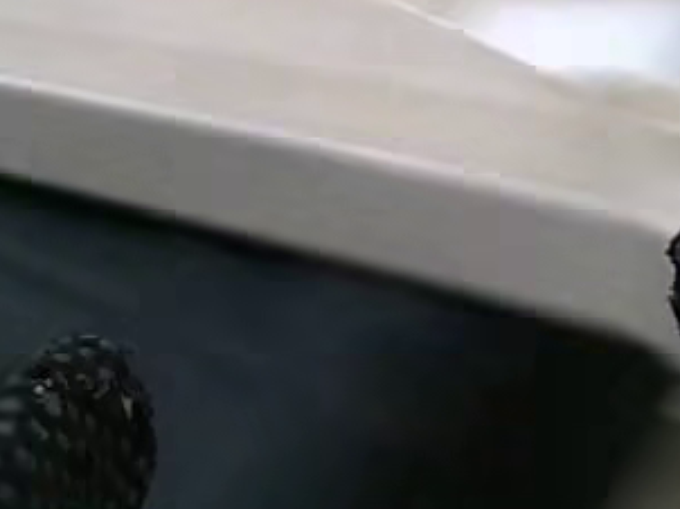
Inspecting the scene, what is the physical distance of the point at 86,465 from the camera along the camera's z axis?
0.082 m

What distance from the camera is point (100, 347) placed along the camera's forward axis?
3.83 inches

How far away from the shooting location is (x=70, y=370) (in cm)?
8.9

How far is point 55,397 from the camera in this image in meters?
0.083

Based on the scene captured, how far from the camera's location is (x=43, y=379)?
0.086 metres

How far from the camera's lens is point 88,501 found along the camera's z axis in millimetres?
80

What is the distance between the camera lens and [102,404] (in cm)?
8.9
